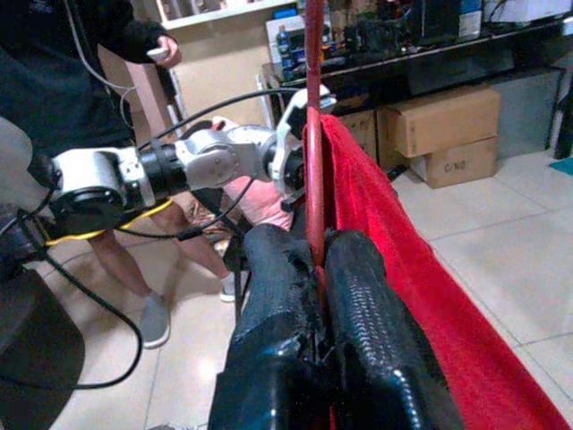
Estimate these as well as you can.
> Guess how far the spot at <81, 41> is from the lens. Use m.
0.952
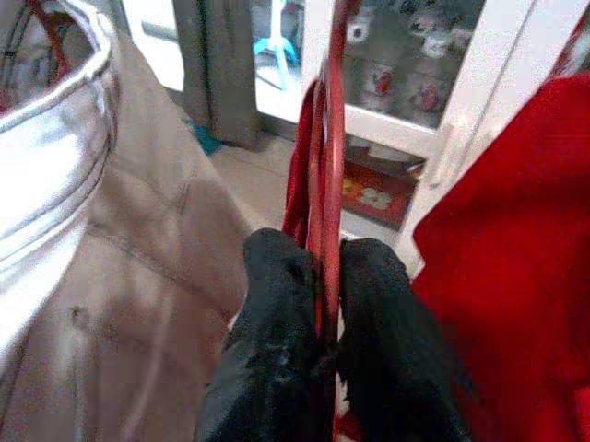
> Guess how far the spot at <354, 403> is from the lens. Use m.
0.065
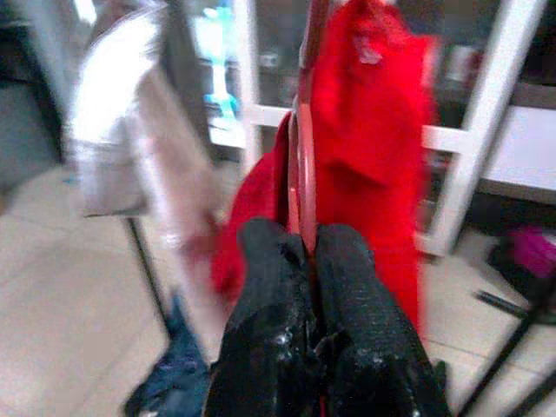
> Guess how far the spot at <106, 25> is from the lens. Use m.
0.474
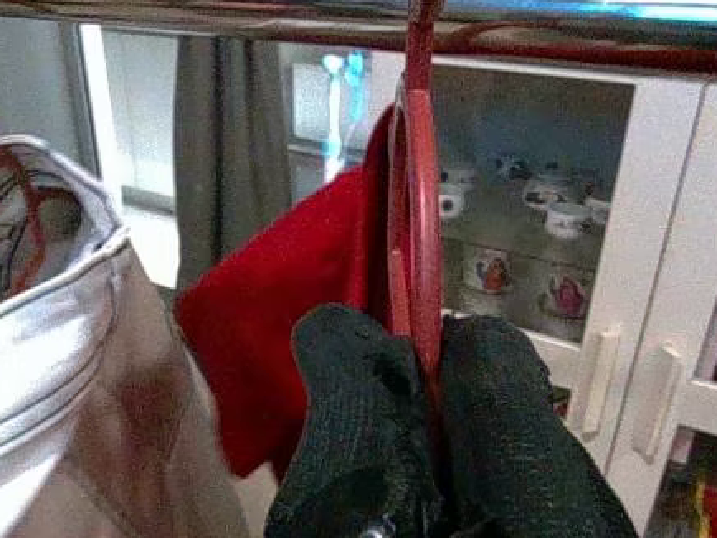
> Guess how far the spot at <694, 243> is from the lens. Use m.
0.721
